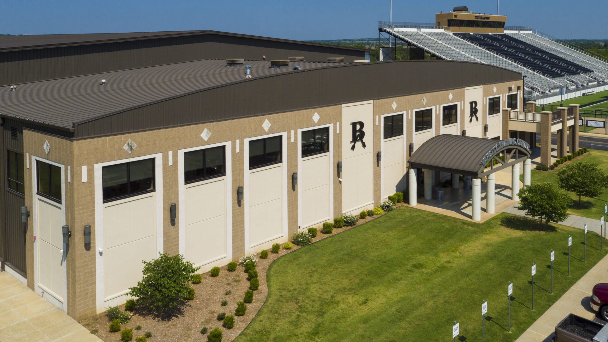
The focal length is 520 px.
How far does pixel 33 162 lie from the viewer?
70.3 ft

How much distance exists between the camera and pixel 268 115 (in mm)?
26562

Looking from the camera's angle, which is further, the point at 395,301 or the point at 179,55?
the point at 179,55

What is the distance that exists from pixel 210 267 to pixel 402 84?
18.5 metres

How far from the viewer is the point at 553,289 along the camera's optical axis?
22.9 m

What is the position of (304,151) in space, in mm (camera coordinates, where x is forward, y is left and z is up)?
(29000, -47, 1099)

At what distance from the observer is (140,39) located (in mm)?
35000

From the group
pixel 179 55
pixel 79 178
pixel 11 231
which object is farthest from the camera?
pixel 179 55

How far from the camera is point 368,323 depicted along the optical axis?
20.1 meters

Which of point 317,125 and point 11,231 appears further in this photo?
point 317,125

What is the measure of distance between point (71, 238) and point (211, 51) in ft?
78.3

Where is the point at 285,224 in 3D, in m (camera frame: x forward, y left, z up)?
(28.30, 1.01, -2.94)

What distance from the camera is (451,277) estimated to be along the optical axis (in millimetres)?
24031

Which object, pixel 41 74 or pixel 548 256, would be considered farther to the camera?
pixel 41 74

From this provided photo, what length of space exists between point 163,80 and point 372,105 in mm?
12830

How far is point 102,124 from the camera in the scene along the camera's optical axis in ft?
65.3

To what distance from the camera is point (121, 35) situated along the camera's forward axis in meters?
39.7

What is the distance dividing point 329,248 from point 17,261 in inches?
595

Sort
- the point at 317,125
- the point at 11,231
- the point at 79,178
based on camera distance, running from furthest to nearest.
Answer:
the point at 317,125
the point at 11,231
the point at 79,178

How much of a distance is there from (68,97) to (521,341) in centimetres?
2290

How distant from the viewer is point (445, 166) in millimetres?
32875

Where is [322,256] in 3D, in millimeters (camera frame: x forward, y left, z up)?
(26625, -972, -4419)

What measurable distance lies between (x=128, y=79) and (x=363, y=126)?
14533 mm
